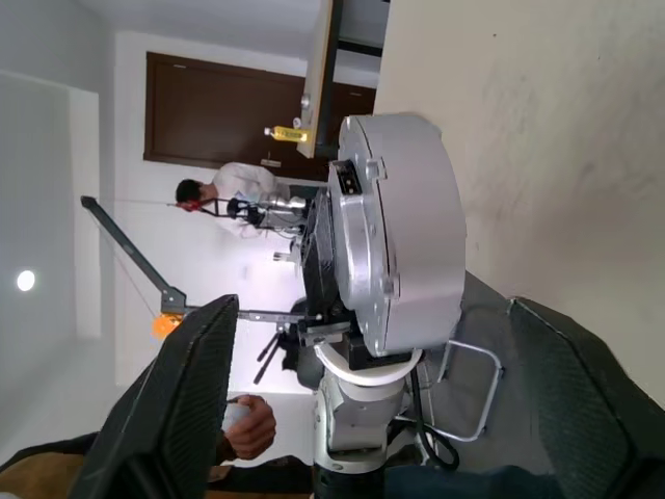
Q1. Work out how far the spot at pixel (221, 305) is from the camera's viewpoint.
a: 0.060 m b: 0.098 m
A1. b

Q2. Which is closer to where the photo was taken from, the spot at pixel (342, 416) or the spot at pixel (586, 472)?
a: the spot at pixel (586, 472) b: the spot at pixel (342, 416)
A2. a

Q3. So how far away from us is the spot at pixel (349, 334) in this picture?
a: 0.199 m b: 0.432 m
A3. a

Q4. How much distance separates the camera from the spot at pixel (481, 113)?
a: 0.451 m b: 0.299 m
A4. b

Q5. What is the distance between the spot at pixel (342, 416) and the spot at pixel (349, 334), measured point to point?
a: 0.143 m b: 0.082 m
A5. b

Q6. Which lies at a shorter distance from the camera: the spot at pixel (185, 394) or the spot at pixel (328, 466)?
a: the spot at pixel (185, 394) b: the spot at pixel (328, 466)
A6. a

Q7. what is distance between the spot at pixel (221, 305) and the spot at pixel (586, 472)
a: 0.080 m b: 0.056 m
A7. a

